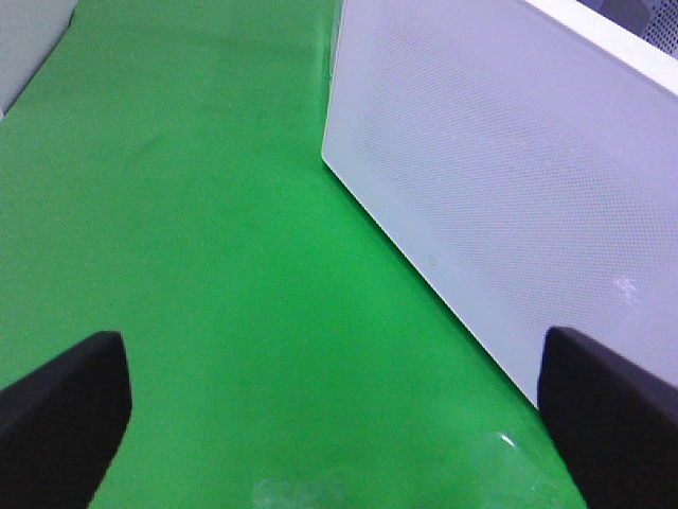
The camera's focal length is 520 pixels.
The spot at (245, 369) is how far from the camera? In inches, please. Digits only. 10.3
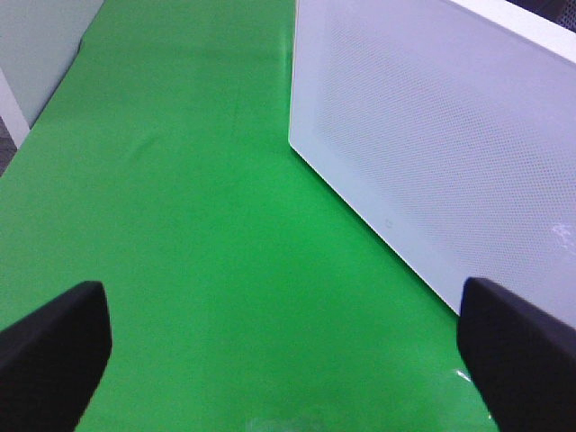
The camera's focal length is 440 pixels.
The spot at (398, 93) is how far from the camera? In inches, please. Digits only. 13.5
